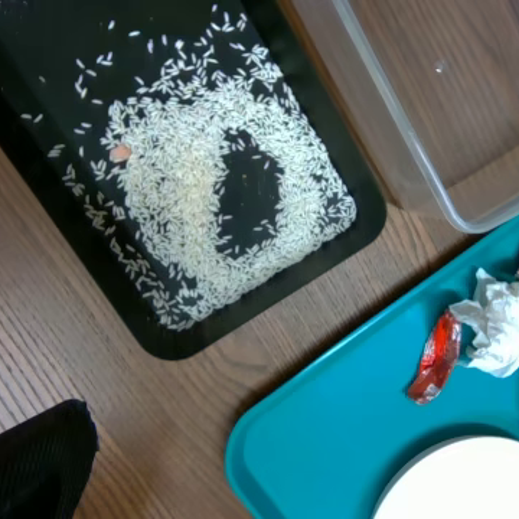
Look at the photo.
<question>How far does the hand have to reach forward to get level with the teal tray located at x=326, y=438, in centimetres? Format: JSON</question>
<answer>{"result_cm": 19.9}</answer>
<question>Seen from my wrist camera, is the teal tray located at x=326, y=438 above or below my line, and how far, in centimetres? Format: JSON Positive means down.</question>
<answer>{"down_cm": 21.7}</answer>
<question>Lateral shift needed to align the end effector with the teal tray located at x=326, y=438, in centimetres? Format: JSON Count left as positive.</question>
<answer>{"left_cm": -0.8}</answer>
